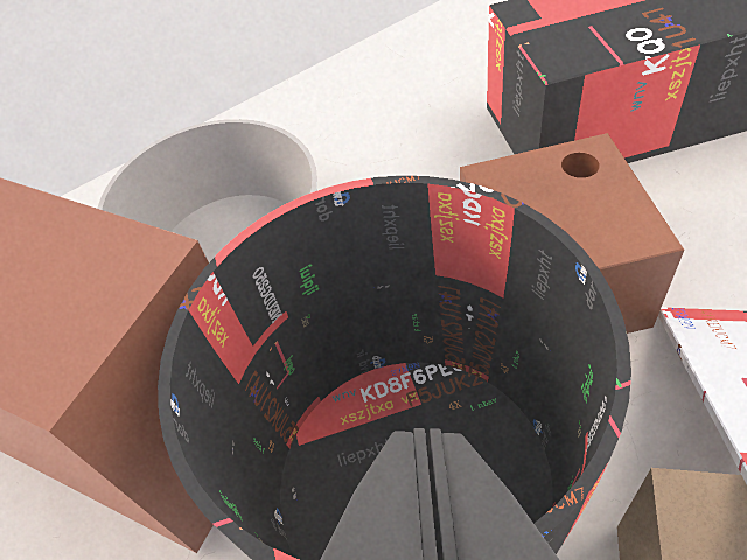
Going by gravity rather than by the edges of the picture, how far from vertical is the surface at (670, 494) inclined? Approx. 90 degrees.
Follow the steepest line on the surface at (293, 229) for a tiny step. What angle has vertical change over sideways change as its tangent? Approx. 89 degrees.
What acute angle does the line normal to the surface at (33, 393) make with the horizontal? Approx. 90 degrees.
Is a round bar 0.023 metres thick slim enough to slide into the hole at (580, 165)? No.
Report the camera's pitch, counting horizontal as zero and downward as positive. Approx. 52 degrees.
